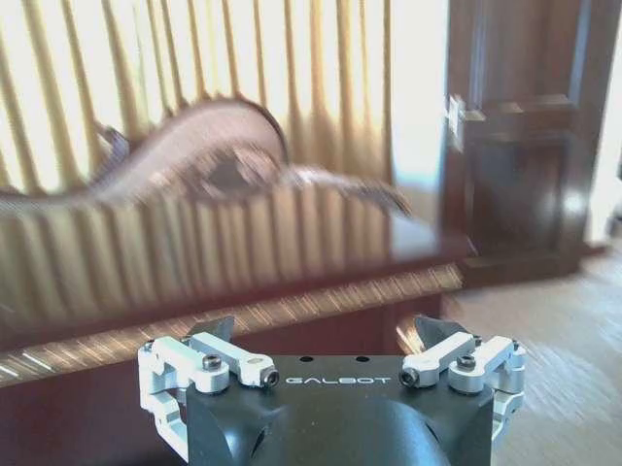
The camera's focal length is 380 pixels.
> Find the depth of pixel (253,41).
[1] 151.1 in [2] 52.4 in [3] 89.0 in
[3]
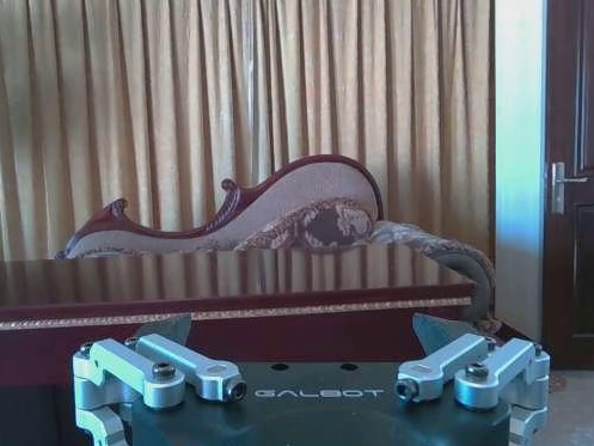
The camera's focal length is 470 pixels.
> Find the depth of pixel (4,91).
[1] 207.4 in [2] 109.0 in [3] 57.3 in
[2]
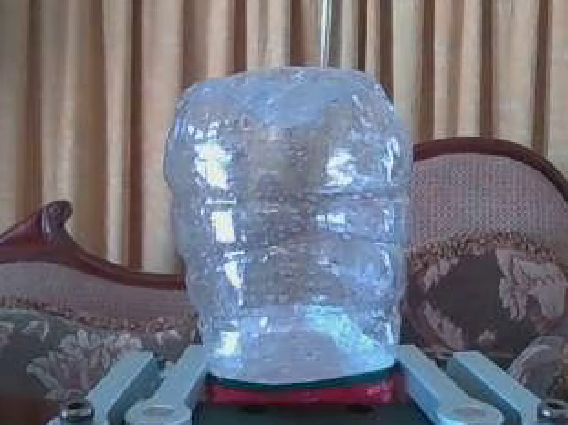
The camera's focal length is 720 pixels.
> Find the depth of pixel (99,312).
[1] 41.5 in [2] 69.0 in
[2]
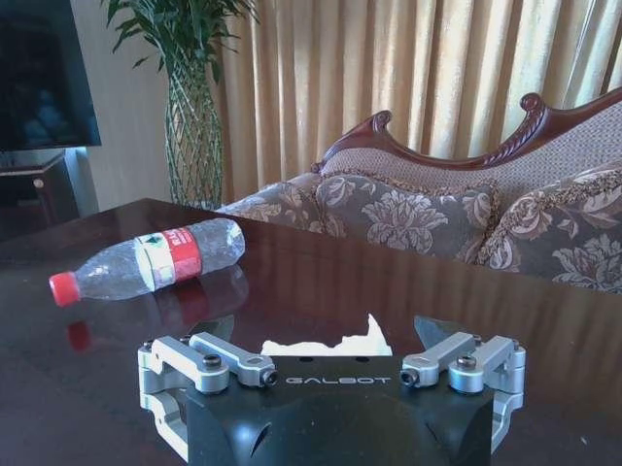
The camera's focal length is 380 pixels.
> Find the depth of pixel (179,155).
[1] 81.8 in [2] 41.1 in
[1]
